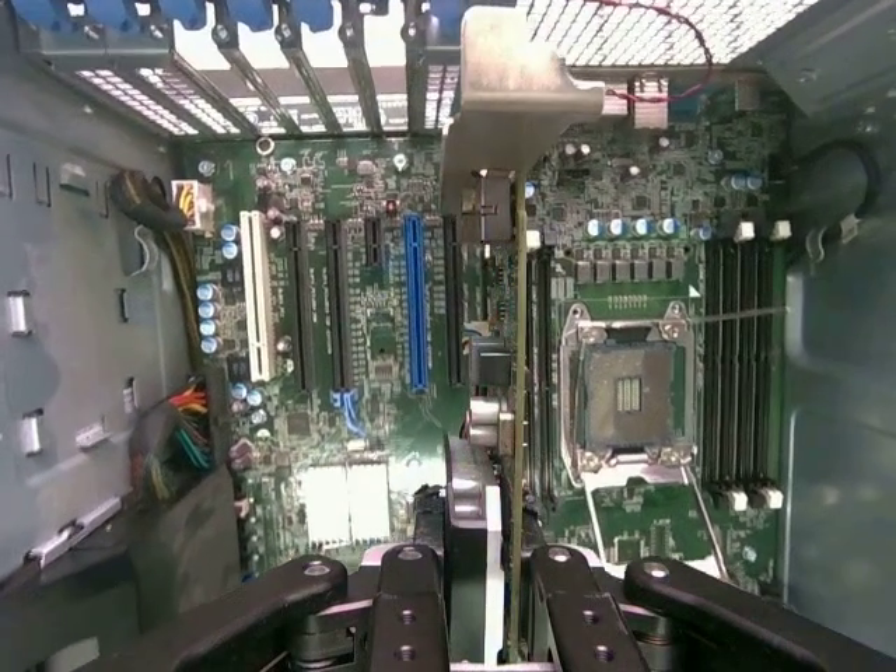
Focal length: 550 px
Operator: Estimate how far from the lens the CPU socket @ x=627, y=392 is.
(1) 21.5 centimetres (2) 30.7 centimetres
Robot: (2) 30.7 centimetres
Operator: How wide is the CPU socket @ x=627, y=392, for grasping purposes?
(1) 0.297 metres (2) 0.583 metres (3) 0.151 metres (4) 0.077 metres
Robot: (4) 0.077 metres
